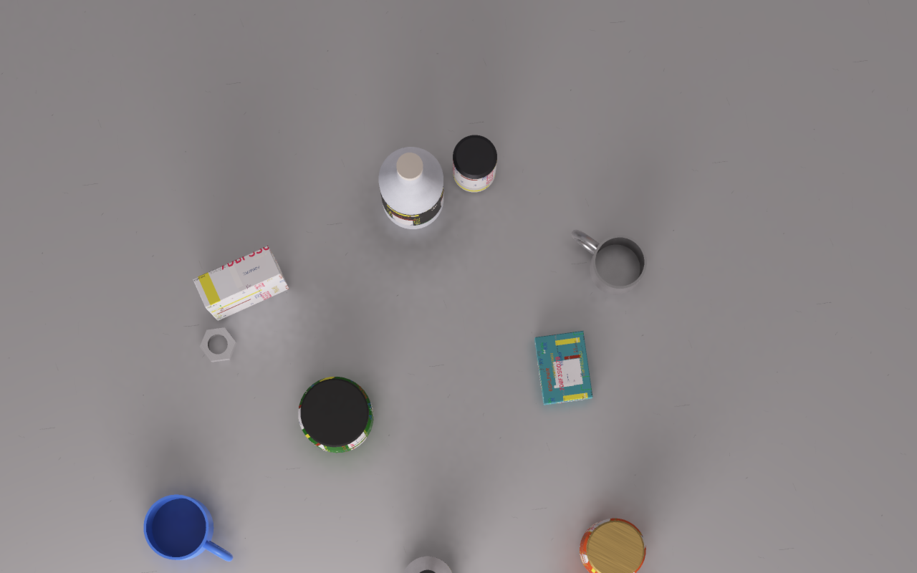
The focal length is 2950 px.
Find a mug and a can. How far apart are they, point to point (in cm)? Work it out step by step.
Mug: pixel (180, 528), depth ≈ 359.2 cm
Can: pixel (474, 163), depth ≈ 350.4 cm
Offset in the image plane ≈ 56.8 cm
Depth offset = 359.2 − 350.4 = 8.8 cm
Straight-line distance = √(offset in the image plane² + depth offset²) = √(56.8² + 8.8²) = 57.5 cm
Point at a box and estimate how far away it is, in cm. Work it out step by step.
Location: (241, 283)
Edge pixels: (203, 300), (279, 266)
Span in pixels = √((279 − 203)² + (300 − 266)²) = 83 px
Actual span ≈ 9.7 cm
Distance = focal length × actual span ÷ span in pixels = 2950 × 9.7 ÷ 83 = 344.8 cm
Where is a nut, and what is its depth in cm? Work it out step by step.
Location: (212, 334)
Edge pixels: (207, 330), (229, 359)
Span in pixels = √((229 − 207)² + (359 − 330)²) = 36 px
Actual span ≈ 4.4 cm
Distance = focal length × actual span ÷ span in pixels = 2950 × 4.4 ÷ 36 = 360.6 cm
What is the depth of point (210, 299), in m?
3.44
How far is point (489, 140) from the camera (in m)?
3.51
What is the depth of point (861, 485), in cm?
360.3
